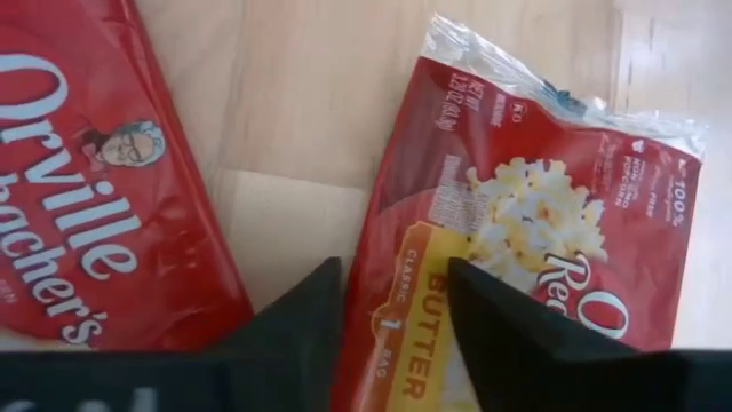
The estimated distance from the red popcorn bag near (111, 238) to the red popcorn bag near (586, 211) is 0.13 m.
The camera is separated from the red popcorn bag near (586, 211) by 0.11 m.
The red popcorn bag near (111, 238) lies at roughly 0.08 m from the camera.
